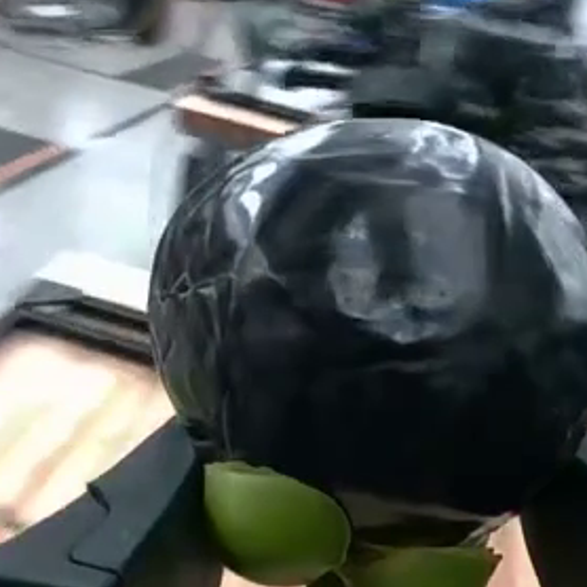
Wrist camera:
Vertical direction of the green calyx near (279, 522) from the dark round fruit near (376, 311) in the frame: down
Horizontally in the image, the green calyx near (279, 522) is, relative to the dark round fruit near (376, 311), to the left.
